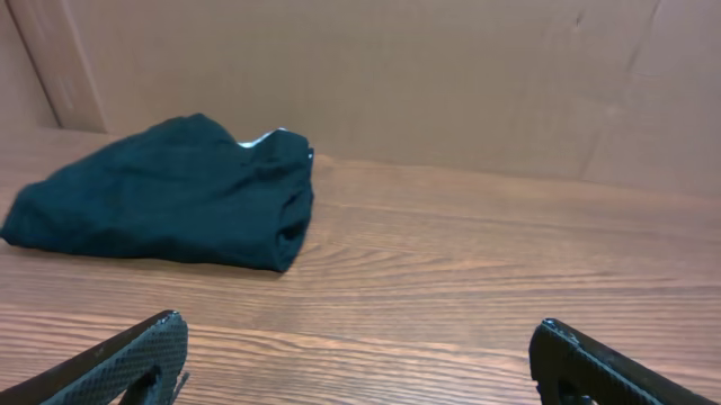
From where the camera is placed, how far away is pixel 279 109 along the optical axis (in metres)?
0.585

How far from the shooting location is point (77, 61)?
1.829 ft

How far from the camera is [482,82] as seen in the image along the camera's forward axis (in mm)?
551

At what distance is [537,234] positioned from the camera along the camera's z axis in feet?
1.542

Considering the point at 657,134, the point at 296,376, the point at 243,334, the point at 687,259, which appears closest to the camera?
the point at 296,376

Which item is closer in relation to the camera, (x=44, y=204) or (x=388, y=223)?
(x=44, y=204)

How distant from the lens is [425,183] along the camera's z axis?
1.863 ft

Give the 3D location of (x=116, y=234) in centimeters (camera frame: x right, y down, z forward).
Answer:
(-22.4, 2.8, 33.0)

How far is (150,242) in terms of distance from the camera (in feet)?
1.095

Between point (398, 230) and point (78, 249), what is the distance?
33.1 cm

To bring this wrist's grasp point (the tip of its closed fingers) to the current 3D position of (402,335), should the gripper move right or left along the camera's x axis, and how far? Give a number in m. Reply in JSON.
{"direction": "right", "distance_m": 0.035}

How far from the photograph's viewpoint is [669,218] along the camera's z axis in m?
0.543

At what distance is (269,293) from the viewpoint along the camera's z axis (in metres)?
0.337

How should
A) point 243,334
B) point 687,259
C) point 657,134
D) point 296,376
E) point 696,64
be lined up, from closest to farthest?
point 296,376 < point 243,334 < point 687,259 < point 696,64 < point 657,134

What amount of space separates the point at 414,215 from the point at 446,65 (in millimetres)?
235

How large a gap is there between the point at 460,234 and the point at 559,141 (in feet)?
0.943

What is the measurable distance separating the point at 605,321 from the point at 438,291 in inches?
6.26

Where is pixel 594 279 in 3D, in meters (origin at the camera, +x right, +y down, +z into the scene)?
(0.255, 0.084, 0.399)

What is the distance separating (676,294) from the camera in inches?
15.34

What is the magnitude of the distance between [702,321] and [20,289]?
633 mm

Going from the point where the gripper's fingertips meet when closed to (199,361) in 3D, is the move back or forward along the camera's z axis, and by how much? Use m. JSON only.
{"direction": "forward", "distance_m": 0.174}

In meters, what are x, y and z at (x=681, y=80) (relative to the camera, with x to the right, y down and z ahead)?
(0.478, -0.185, 0.543)

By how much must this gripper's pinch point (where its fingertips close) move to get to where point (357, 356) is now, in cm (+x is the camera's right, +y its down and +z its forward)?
(-0.3, 8.6, 19.2)

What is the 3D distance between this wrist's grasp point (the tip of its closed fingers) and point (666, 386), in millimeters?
62

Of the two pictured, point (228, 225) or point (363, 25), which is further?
point (363, 25)

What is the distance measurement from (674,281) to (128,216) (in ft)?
1.909

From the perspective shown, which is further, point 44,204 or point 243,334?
point 44,204
